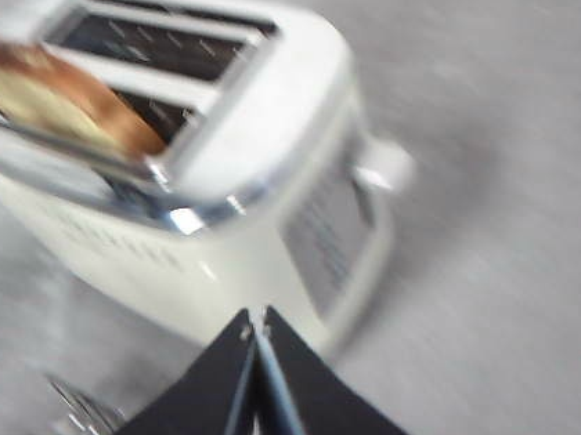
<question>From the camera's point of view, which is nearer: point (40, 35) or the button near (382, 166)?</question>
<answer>The button near (382, 166).</answer>
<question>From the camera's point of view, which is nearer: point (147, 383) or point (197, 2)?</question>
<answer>Point (197, 2).</answer>
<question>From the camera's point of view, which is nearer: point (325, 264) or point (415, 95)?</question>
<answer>Point (325, 264).</answer>
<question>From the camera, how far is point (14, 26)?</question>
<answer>40.1 centimeters.</answer>
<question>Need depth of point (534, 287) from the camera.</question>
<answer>41.1 centimeters.</answer>
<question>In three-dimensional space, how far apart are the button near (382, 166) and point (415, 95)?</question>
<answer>23.0 centimeters.</answer>
